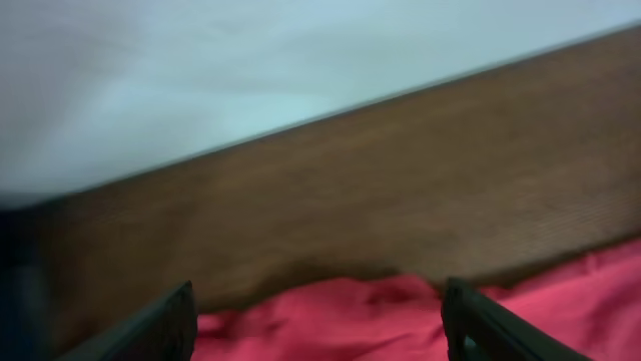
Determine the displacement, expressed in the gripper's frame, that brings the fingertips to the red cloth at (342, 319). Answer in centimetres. right 1.3 centimetres, down 9.6 centimetres and forward 7.5 centimetres
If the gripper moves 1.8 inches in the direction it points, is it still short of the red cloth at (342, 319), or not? yes
